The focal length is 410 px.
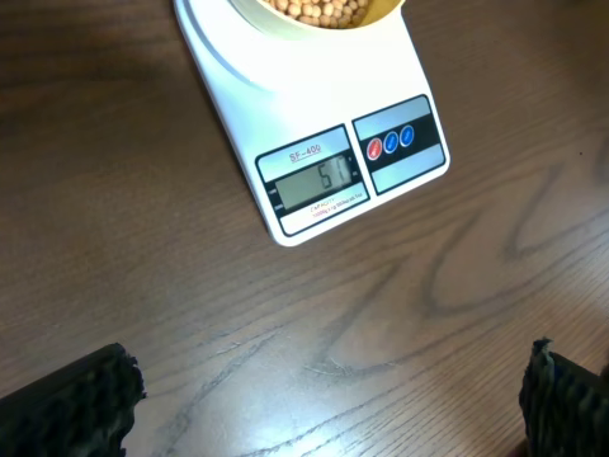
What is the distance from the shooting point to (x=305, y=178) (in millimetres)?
270

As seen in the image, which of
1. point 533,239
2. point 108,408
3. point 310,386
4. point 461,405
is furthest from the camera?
point 533,239

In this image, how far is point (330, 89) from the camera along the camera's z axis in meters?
0.272

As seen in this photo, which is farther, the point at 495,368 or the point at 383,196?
the point at 495,368

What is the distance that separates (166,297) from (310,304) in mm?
93

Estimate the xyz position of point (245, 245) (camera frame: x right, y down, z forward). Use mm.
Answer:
(-38, 11, 275)

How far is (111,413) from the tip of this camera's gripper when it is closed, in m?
0.049

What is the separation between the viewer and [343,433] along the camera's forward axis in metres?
0.289

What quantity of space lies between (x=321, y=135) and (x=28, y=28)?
0.178 m

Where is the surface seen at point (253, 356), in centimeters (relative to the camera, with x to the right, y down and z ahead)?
(-3.3, 8.3, 27.3)

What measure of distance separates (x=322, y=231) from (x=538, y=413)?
0.195m

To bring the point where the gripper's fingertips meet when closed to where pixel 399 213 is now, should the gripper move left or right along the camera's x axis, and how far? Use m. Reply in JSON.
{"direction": "right", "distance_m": 0.066}

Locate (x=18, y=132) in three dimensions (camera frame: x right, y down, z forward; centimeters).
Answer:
(-15.9, -5.3, 24.0)

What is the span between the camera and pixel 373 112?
0.285 meters

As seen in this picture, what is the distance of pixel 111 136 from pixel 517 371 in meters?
0.357

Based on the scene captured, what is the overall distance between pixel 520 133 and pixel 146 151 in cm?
30.7

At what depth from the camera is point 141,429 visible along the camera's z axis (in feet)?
0.821

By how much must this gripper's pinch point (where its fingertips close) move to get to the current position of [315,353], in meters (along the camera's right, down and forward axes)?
(0.002, 0.053, 0.191)

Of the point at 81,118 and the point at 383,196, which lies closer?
the point at 81,118

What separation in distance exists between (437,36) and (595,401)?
0.327 metres

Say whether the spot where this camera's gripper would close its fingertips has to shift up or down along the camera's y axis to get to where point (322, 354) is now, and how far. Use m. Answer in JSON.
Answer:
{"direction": "down", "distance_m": 0.054}

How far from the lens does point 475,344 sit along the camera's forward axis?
0.328 metres

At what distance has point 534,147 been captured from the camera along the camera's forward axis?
359mm

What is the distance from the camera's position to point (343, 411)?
290 millimetres

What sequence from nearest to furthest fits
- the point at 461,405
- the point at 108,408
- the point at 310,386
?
the point at 108,408
the point at 310,386
the point at 461,405

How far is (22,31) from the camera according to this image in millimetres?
243

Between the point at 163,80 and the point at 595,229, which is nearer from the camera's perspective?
the point at 163,80
